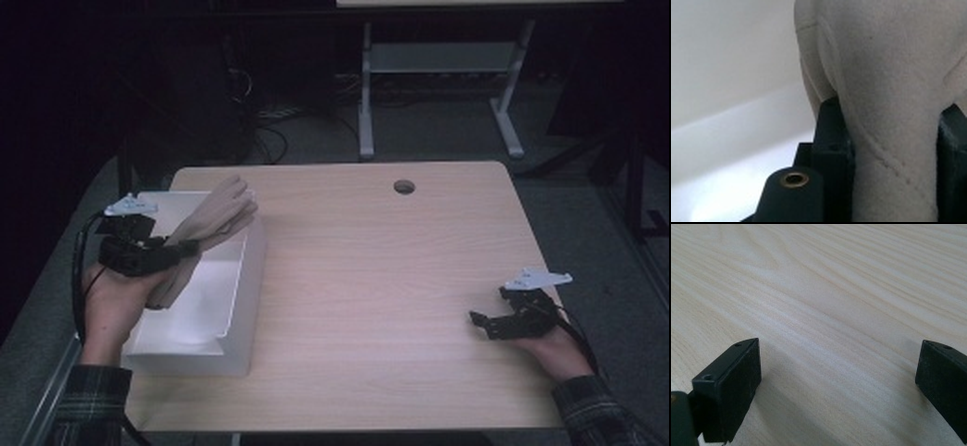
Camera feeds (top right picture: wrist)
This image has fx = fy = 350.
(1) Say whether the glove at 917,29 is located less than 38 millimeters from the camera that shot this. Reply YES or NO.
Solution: NO.
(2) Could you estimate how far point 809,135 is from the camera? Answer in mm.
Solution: Roughly 299 millimeters.
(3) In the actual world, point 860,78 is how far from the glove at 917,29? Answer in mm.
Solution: About 19 millimeters.
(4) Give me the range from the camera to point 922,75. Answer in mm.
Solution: Close to 84 millimeters.
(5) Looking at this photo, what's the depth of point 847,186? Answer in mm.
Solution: About 79 millimeters.
